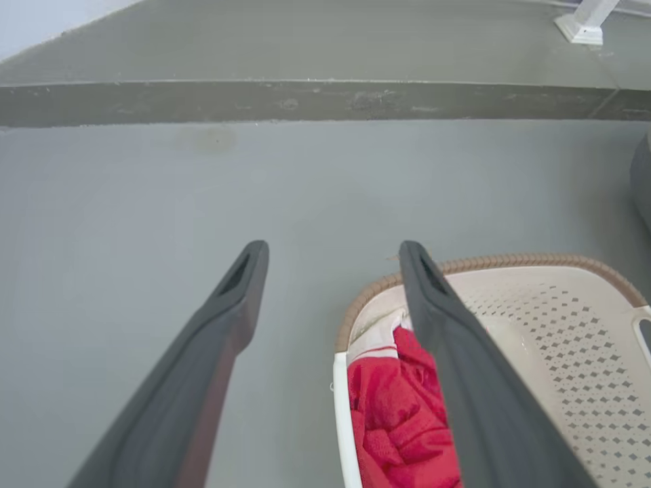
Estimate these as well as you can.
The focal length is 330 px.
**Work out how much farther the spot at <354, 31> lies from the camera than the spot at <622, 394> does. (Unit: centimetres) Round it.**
23 cm.

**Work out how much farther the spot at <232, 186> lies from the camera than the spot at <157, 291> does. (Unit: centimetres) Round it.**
7 cm.

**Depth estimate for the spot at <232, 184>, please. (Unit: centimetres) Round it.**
47 cm.

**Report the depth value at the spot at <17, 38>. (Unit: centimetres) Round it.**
42 cm.

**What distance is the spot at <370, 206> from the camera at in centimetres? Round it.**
47 cm.

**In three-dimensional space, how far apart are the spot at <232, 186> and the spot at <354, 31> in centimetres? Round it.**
33 cm.

